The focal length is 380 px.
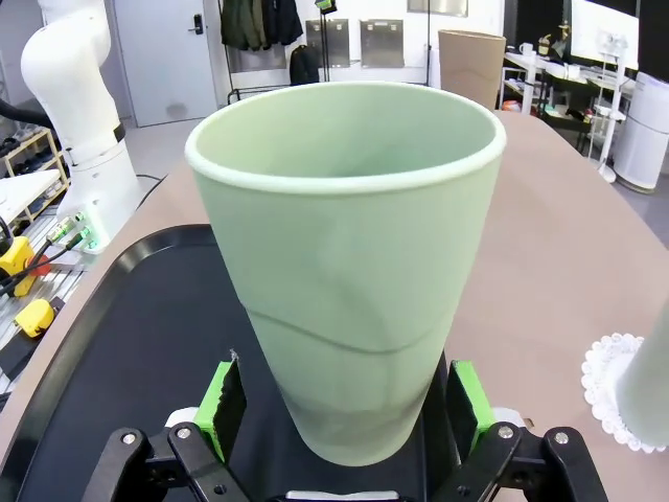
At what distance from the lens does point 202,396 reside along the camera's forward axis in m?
0.206

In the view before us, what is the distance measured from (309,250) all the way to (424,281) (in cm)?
2.8

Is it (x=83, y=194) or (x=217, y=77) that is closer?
(x=83, y=194)

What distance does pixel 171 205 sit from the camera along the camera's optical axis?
39.2 cm

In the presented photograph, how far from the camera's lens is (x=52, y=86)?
0.367 m

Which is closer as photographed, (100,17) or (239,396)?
(239,396)

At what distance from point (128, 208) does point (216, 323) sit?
0.432 m

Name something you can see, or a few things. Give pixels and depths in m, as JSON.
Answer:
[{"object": "tray", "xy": [105, 346], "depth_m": 0.236}, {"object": "cup", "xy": [350, 261], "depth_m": 0.077}, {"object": "coaster", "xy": [600, 381], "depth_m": 0.194}]

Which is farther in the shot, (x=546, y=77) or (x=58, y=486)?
(x=546, y=77)

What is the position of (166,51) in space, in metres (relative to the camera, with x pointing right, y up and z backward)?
(-1.707, 2.133, -3.105)

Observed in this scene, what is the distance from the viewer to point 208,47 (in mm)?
3106

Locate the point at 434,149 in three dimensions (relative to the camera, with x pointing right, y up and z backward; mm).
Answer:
(31, 37, -115)

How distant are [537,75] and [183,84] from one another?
3255 millimetres

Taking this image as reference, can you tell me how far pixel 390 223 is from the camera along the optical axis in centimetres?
7.1

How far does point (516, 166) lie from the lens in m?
0.432

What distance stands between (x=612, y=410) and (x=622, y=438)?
0.021 m

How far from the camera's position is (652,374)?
0.482ft

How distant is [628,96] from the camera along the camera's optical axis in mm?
2076
